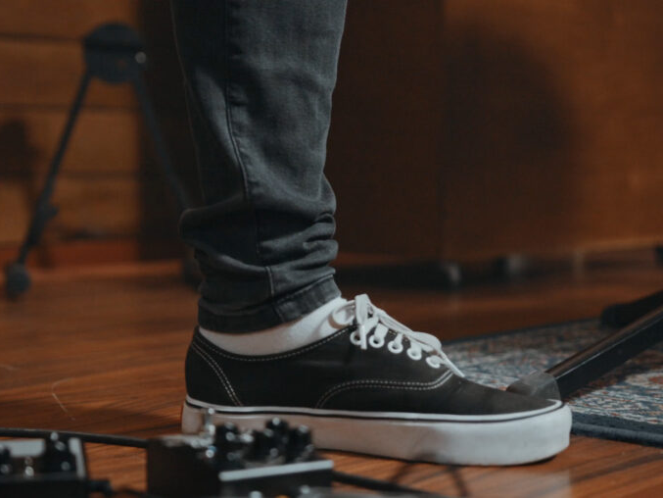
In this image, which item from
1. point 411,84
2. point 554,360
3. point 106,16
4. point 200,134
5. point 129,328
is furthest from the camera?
point 106,16

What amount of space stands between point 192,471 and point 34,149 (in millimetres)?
1807

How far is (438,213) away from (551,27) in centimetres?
48

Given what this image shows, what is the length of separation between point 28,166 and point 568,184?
4.00 feet

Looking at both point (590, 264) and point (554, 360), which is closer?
point (554, 360)

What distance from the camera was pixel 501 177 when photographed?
1881 millimetres

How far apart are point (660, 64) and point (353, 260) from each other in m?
0.85

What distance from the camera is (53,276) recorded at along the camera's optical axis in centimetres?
213

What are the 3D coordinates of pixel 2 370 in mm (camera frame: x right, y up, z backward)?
(-379, -139, -1084)

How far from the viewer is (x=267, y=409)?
73cm

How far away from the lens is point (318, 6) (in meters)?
0.70

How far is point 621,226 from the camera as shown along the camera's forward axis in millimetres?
2175

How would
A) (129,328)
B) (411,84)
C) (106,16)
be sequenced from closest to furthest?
(129,328)
(411,84)
(106,16)

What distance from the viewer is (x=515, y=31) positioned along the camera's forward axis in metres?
1.88

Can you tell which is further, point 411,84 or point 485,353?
point 411,84

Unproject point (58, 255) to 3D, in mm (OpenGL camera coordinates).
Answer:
(-652, -15, -2248)

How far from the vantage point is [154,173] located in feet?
8.00

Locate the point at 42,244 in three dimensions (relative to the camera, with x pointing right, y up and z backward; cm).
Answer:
(-68, 1, -222)

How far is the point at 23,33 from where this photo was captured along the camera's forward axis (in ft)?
7.11

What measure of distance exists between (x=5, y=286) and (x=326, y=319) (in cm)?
133

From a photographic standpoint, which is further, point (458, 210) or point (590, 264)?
point (590, 264)

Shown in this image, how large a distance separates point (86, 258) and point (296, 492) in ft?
6.08

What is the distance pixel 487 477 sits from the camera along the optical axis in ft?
2.16
